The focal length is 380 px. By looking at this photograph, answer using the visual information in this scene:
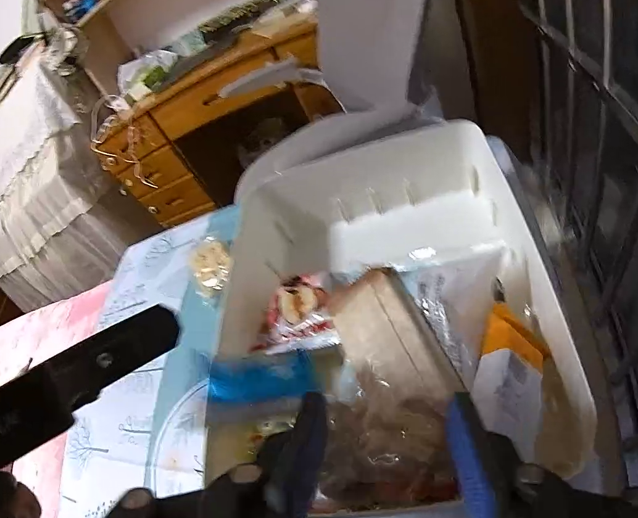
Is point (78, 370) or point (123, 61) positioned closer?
point (78, 370)

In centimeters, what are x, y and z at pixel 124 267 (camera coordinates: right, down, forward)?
(-36.2, 0.6, 63.5)

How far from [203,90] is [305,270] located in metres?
0.96

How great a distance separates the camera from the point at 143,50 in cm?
146.7

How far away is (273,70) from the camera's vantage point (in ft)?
3.10

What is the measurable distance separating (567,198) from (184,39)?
1.63m

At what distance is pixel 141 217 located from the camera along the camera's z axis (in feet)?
5.24

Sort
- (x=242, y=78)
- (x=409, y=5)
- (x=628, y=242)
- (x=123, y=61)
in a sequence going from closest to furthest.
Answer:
(x=628, y=242) → (x=409, y=5) → (x=242, y=78) → (x=123, y=61)

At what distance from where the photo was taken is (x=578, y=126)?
0.48 m

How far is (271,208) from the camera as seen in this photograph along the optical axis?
41.8cm

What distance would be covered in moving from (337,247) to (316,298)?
0.392ft

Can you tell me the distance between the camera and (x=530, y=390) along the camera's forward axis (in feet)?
0.56

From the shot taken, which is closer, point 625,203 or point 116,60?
point 625,203

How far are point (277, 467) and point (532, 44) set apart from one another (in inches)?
31.74

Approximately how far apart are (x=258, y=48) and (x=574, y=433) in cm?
113.7

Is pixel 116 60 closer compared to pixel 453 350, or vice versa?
pixel 453 350

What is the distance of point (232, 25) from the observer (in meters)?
1.26

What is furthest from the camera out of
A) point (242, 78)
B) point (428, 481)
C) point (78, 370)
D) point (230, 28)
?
point (230, 28)

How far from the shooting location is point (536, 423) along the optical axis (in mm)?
159

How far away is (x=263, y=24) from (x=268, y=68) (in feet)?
1.23

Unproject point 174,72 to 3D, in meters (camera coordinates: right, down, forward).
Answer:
(-0.560, -0.699, 1.223)

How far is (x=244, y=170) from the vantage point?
1.66 m

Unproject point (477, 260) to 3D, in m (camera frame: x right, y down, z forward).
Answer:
(0.106, 0.000, 0.238)
